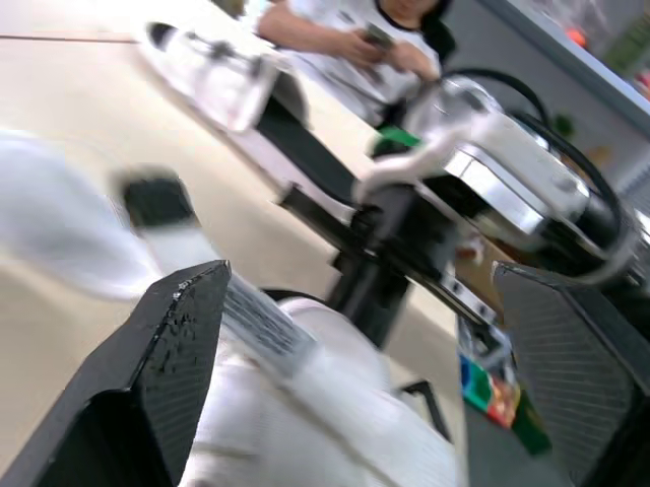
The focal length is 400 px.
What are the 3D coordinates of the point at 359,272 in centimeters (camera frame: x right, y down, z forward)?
(1.5, 1.4, 19.0)

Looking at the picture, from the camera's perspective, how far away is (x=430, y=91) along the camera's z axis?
222 mm

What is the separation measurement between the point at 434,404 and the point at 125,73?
328 millimetres

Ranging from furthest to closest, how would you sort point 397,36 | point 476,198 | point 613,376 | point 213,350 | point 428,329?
point 397,36, point 428,329, point 476,198, point 213,350, point 613,376

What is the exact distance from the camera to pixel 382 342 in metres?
0.182

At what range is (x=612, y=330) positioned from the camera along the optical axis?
0.210ft

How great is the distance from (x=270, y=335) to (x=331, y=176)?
0.808ft

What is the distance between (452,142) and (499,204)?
32mm

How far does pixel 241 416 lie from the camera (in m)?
0.103

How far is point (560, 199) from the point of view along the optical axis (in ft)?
0.488

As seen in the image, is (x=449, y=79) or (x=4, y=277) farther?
(x=449, y=79)

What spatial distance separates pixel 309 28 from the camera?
1.023 meters

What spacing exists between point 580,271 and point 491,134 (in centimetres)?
10.6

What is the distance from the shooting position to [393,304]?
0.615ft

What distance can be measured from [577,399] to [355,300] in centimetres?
11.7

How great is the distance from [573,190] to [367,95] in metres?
1.037

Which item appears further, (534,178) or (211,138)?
(211,138)

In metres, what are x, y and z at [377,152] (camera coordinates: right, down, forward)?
(0.028, -0.051, 0.221)

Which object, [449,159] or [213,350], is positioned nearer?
[213,350]

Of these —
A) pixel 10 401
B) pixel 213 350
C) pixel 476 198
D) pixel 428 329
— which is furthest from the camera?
pixel 428 329

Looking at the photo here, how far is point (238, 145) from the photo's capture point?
0.337 meters

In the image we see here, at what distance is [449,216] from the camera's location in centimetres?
18.6

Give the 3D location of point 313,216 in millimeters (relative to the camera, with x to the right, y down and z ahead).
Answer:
(-7, -14, 207)
